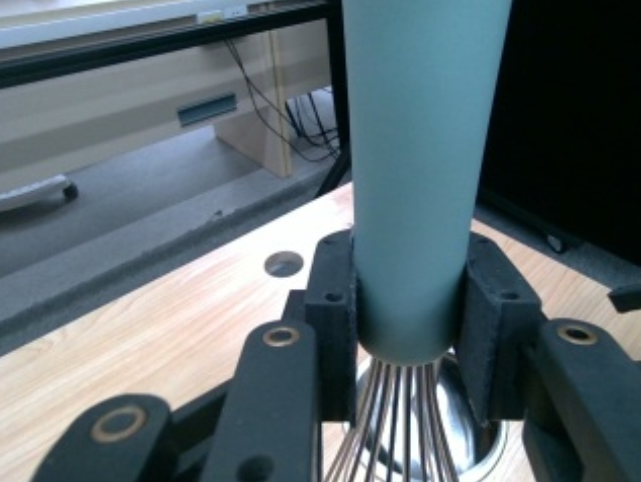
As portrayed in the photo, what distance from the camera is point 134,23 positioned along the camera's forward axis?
1.27 metres

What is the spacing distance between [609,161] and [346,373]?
1.32 metres

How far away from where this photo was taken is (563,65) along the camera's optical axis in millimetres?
1094

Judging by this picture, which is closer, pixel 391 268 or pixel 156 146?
pixel 391 268

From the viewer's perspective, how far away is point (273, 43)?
149.9 centimetres

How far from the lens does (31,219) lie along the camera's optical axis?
1.69 meters

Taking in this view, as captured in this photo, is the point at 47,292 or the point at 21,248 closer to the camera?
the point at 47,292

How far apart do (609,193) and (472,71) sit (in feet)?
4.42

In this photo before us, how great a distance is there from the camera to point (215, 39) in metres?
1.12

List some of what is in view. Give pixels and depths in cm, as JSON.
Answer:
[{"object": "whisk", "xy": [423, 181], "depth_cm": 7.3}]

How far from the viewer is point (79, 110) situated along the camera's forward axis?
1.27 metres

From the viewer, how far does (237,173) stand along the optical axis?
6.105 feet

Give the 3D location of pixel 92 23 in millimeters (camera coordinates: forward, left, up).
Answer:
(1212, 604, 578)

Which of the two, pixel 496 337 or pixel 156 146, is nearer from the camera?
pixel 496 337

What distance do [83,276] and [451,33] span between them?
157.0cm

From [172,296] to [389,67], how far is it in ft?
1.63

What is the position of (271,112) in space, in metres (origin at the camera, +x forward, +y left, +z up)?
(1.648, 0.176, 0.477)

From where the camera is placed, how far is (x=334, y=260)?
9.1 centimetres
